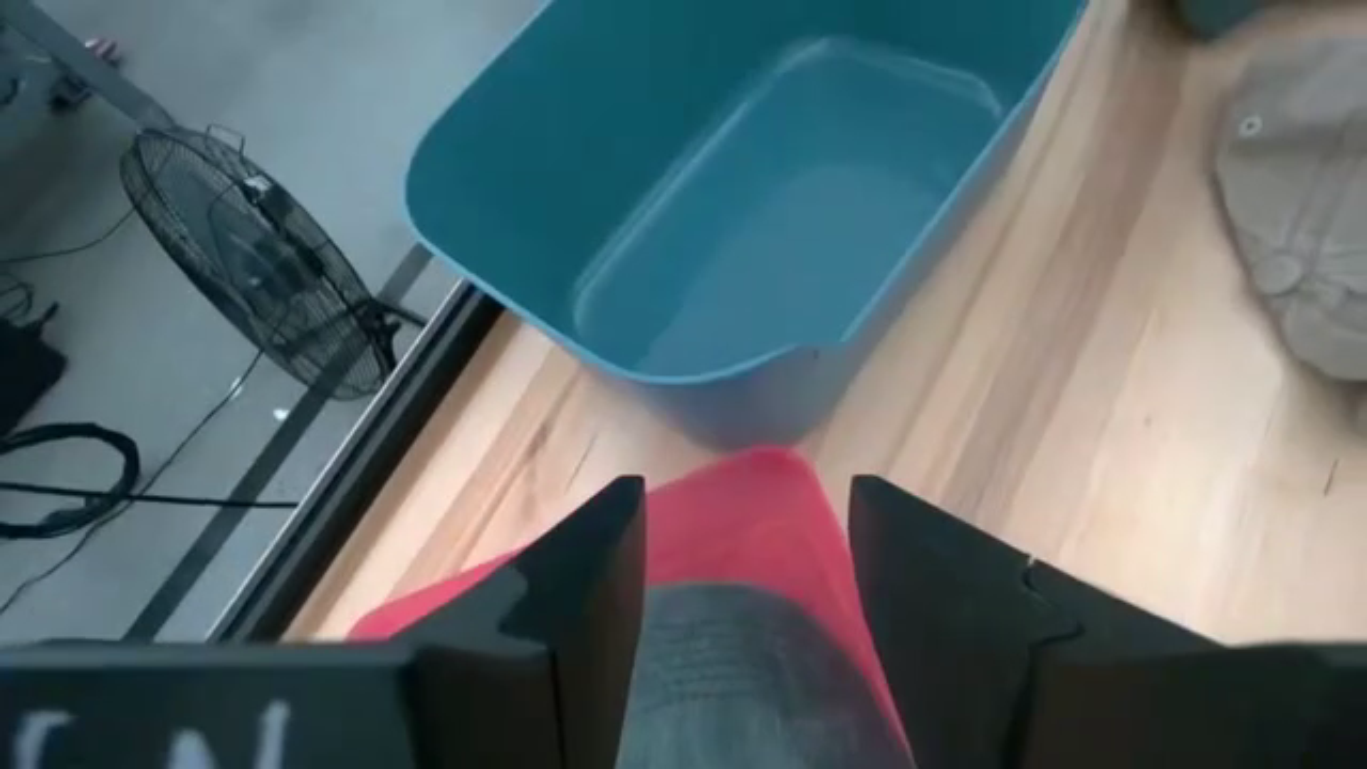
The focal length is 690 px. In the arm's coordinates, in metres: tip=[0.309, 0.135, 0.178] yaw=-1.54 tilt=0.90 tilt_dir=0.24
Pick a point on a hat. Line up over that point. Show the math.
Hat: at (1293, 129)
Spot straight below the gripper: (831, 655)
Gap right in the picture ≈ 0.205 m
Gap up in the picture ≈ 0.192 m
Picture right, in the arm's axes = (cos(yaw), sin(yaw)) = (cos(-1.54), sin(-1.54)) = (0.031, -1.000)
Picture up, in the arm's axes = (-sin(yaw), cos(yaw)) = (1.000, 0.031)
Move = gap right × picture right + gap up × picture up = 0.205 × (0.031, -1.000) + 0.192 × (1.000, 0.031) = (0.198, -0.199) m
New position = tip + move = (0.309, 0.135) + (0.198, -0.199) = (0.507, -0.064) m
Distance to move = √(0.198² + (-0.199)²) = 0.281 m
Lined up before the move (within 0.02 m)? 0.281 ≥ 0.02, so no
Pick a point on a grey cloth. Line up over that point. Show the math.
Grey cloth: at (752, 697)
Spot straight below the gripper: (831, 655)
Gap right in the picture ≈ -0.024 m
Gap up in the picture ≈ -0.013 m
Picture right, in the arm's axes = (cos(yaw), sin(yaw)) = (cos(-1.54), sin(-1.54)) = (0.031, -1.000)
Picture up, in the arm's axes = (-sin(yaw), cos(yaw)) = (1.000, 0.031)
Move = gap right × picture right + gap up × picture up = -0.024 × (0.031, -1.000) + (-0.013) × (1.000, 0.031) = (-0.014, 0.024) m
New position = tip + move = (0.309, 0.135) + (-0.014, 0.024) = (0.295, 0.159) m
Distance to move = √((-0.014)² + 0.024²) = 0.028 m
Lined up before the move (within 0.02 m)? 0.028 ≥ 0.02, so no
